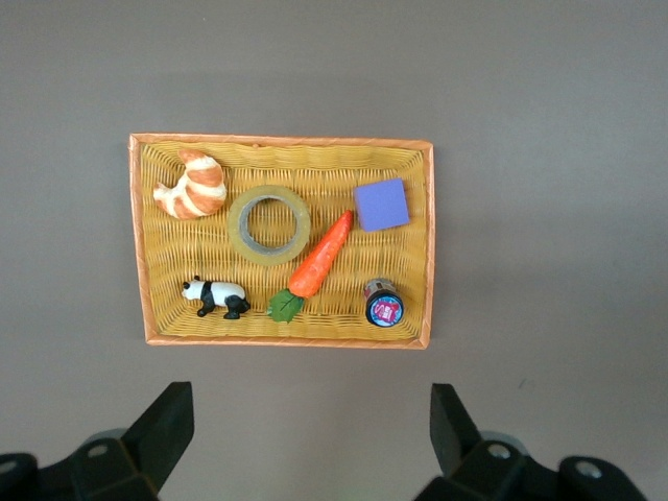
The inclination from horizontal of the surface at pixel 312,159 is 63°.
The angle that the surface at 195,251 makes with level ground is 6°.
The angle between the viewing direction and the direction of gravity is 8°.
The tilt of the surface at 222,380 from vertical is 90°.
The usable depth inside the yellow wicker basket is 6.5 cm.
